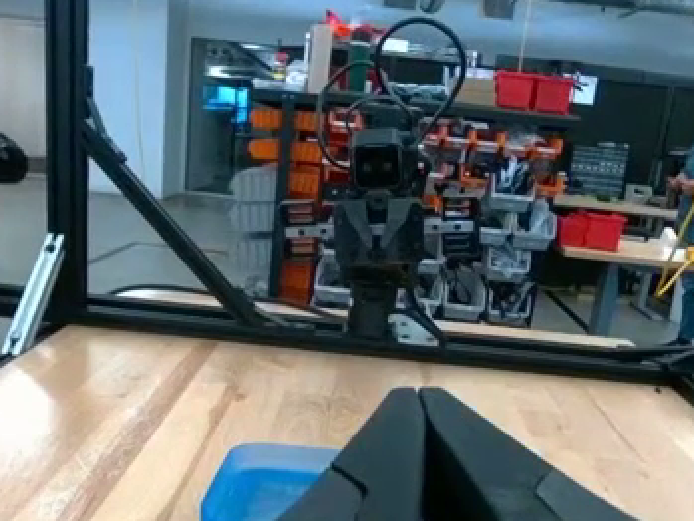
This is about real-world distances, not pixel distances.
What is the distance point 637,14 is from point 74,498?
17.972 feet

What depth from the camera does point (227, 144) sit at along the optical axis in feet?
16.512

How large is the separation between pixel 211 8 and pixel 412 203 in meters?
4.923

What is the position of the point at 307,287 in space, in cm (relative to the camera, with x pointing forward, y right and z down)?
(282.1, -17.3, 12.1)

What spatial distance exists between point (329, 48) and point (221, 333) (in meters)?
2.395

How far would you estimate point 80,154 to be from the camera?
2.429ft

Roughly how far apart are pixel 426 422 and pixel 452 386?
63.2 centimetres

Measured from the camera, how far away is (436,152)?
240.5 cm

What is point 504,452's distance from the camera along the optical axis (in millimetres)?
76

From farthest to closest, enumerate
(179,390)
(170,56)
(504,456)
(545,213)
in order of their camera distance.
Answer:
1. (170,56)
2. (545,213)
3. (179,390)
4. (504,456)

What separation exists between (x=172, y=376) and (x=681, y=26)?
17.730 ft

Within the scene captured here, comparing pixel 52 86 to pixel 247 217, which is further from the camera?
pixel 247 217

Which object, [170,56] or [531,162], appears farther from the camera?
[170,56]

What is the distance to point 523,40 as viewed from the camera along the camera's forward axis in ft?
16.227

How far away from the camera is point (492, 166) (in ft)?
7.905

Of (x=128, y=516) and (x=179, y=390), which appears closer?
(x=128, y=516)

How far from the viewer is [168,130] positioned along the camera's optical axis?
5007mm

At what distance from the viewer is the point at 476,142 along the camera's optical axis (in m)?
2.371

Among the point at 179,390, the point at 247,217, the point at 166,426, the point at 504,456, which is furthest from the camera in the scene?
the point at 247,217

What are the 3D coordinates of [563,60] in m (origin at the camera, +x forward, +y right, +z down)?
(4.948, 1.640, -1.505)

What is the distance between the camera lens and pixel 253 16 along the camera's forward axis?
16.477 ft

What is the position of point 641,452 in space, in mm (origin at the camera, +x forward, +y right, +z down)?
(588, 276, 180)

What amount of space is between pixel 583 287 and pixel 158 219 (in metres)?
2.314
